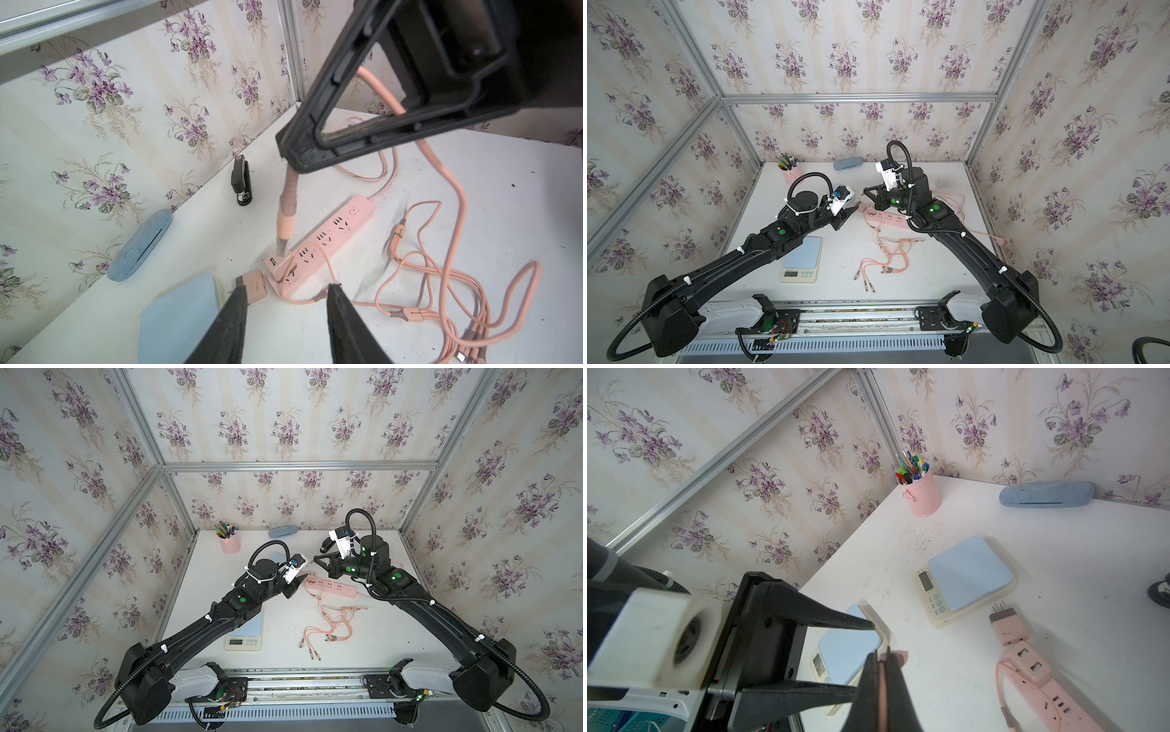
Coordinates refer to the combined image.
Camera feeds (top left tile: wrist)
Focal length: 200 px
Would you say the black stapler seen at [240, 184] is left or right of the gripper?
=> left
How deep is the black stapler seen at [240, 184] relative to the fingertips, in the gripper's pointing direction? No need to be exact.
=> roughly 35 cm
